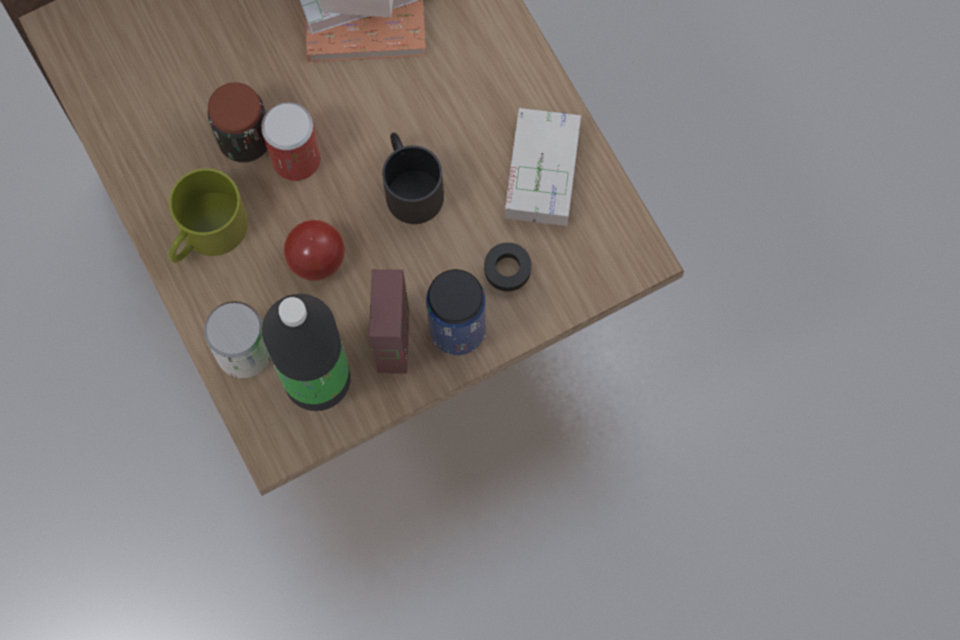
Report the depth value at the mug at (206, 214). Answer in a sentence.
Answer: It's about 2.42m away.
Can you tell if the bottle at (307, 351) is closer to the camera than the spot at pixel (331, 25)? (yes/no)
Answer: Yes.
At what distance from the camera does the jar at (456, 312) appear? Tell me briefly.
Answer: Around 2.23m.
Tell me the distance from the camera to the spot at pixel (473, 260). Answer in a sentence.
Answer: The depth is 2.41m.
